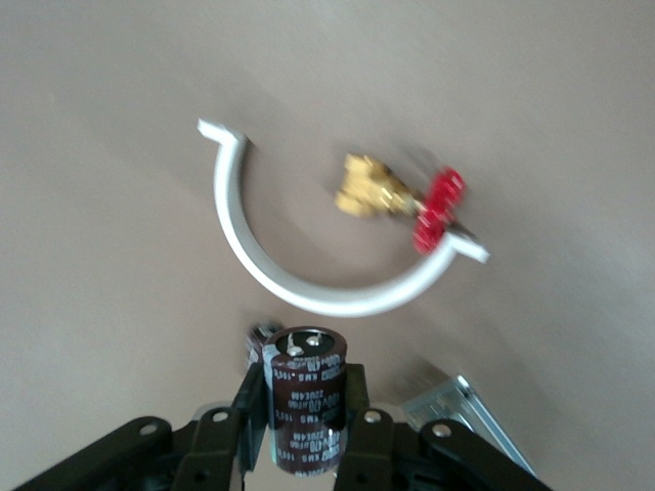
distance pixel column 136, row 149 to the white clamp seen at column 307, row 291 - 16.6 cm
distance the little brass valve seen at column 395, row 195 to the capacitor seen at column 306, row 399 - 14.5 cm
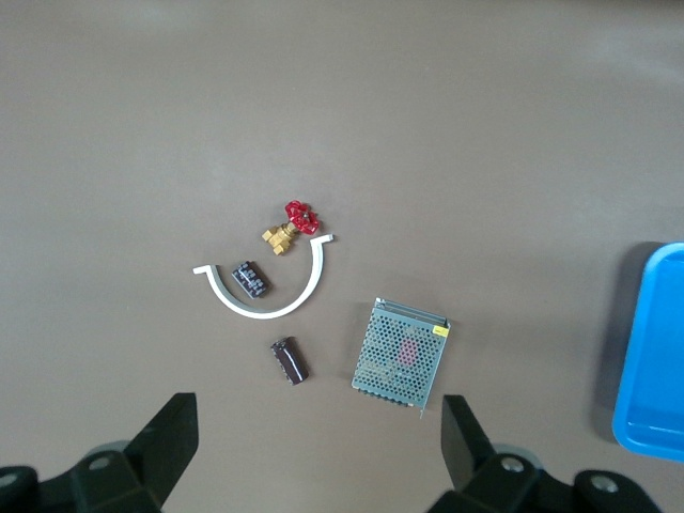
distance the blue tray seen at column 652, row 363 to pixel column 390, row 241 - 36.7 cm
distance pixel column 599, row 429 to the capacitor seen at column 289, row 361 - 42.0 cm
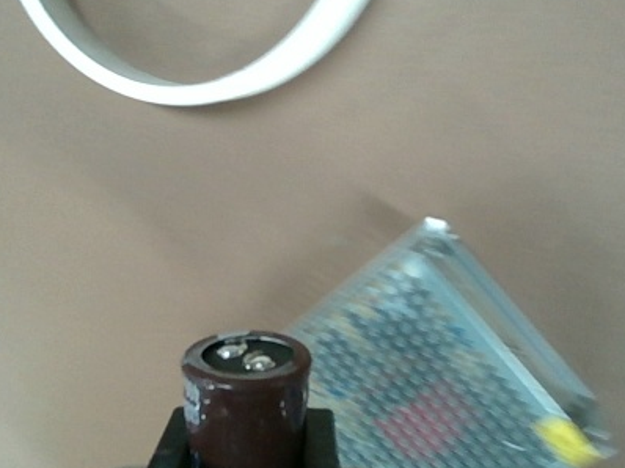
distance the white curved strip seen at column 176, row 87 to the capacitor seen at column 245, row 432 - 15.7 cm
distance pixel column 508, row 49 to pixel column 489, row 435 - 14.6 cm
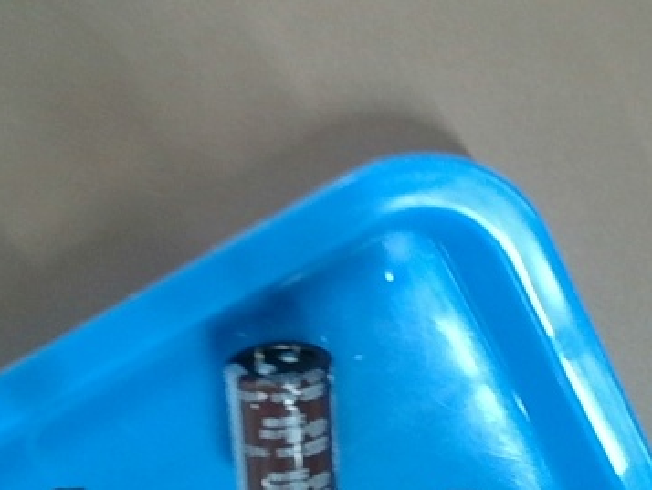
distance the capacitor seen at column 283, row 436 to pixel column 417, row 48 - 11.2 cm
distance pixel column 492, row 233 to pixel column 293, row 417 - 7.0 cm
